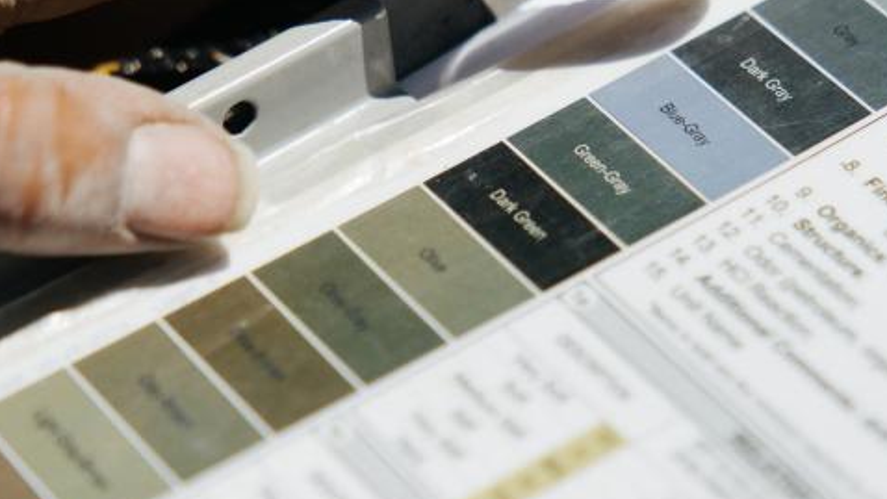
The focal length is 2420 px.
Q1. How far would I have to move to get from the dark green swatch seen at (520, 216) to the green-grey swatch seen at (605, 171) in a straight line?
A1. 12 millimeters

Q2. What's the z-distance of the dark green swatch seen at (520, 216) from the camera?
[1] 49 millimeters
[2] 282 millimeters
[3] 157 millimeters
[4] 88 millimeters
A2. 2

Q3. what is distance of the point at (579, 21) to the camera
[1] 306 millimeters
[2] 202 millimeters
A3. 1

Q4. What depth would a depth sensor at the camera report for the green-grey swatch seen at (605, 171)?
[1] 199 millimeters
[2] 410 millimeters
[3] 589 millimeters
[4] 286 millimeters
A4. 4

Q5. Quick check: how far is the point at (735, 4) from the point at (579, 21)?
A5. 20 millimeters

